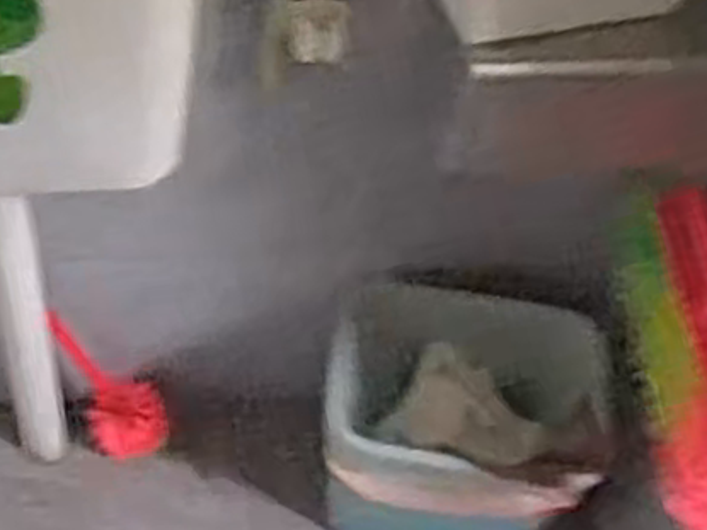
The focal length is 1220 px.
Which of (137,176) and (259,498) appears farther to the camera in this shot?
(259,498)

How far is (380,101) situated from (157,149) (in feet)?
1.299

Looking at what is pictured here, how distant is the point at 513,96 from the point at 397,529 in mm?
520

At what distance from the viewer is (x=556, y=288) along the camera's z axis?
127.3 cm

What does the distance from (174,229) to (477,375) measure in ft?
1.231

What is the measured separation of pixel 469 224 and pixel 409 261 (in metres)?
0.085

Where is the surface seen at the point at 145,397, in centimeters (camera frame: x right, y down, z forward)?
(-24.7, 15.8, 143.5)

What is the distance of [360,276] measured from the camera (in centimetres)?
138.4

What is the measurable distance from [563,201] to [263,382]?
16.40 inches

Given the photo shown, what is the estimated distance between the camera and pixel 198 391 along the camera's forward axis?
143.6 cm

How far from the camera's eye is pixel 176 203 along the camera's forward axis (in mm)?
1396

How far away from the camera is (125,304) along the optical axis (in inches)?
55.86

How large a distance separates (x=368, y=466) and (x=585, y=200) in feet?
1.068

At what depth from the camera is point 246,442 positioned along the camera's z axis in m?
1.424

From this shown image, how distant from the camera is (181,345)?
1.431 metres

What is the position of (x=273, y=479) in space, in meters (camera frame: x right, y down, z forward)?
(-0.095, 0.247, 1.421)

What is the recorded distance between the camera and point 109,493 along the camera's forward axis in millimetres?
1431

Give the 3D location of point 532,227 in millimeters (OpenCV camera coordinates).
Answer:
(170, -38, 1254)

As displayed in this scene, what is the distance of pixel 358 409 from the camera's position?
1258mm
